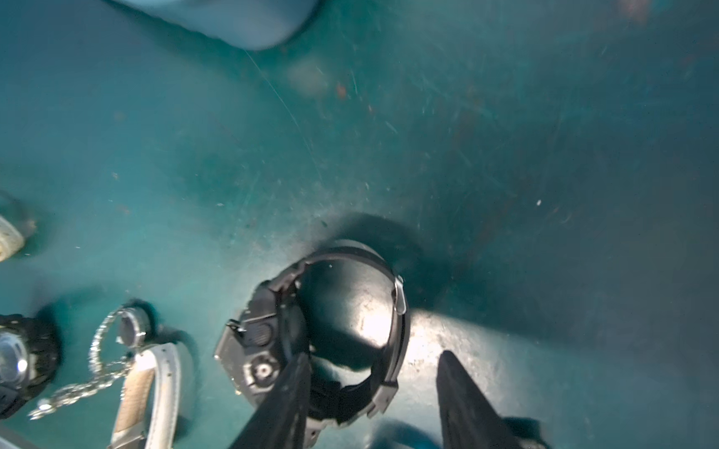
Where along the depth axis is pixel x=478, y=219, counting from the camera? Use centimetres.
13.6 centimetres
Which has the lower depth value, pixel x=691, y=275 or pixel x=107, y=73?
pixel x=691, y=275
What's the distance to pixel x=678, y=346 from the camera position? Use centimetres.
11.7 centimetres
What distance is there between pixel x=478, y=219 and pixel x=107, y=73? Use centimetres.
26.0 centimetres
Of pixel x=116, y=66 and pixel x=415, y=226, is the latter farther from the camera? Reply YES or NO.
NO
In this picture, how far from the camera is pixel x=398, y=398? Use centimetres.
15.1 centimetres
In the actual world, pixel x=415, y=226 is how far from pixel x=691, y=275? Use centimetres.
11.6 centimetres
